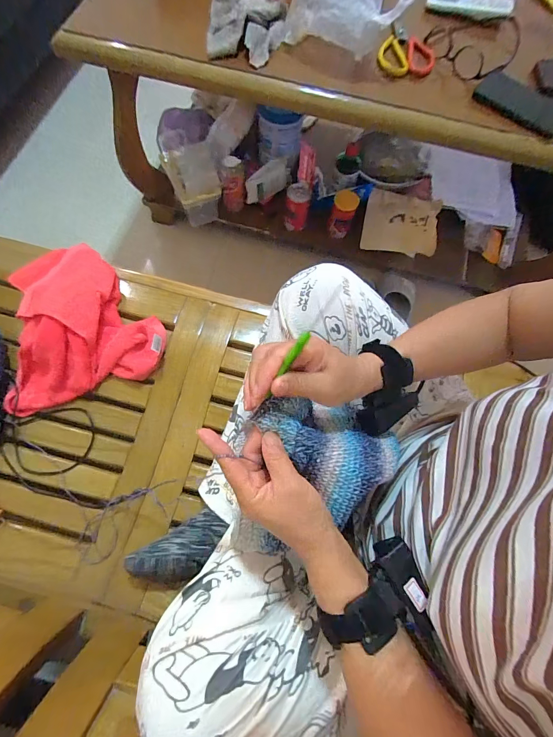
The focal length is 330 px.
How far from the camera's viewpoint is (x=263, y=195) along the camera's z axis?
0.95 meters

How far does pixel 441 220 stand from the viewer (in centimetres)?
95.3

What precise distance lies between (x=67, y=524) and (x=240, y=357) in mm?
385

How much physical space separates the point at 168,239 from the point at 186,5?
55.3 cm

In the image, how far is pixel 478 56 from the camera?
0.60 m

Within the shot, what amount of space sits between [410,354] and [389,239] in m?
0.64

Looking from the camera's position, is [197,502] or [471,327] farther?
[197,502]

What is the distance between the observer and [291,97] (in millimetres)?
602

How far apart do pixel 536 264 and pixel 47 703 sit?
123.0cm

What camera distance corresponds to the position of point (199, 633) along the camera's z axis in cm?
31.2

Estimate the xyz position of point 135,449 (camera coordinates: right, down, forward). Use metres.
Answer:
(-0.245, 0.140, 0.575)

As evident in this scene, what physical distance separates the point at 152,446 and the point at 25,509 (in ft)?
0.68

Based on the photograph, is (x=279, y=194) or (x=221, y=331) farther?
(x=279, y=194)

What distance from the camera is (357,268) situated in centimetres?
100.2

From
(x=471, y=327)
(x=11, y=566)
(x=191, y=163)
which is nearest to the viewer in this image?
(x=471, y=327)

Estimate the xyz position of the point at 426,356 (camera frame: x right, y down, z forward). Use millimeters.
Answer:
(163, -13, 362)

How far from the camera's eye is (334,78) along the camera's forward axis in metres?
0.60

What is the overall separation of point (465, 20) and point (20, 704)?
4.137 ft

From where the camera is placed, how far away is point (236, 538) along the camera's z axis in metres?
0.38

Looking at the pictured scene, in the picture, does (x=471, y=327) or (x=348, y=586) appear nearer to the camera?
(x=348, y=586)

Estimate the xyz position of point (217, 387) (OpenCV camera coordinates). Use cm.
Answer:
(-10.6, 3.4, 59.2)

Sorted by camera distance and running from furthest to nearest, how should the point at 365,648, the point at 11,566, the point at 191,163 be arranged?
the point at 191,163 > the point at 11,566 > the point at 365,648

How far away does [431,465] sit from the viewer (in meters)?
0.36
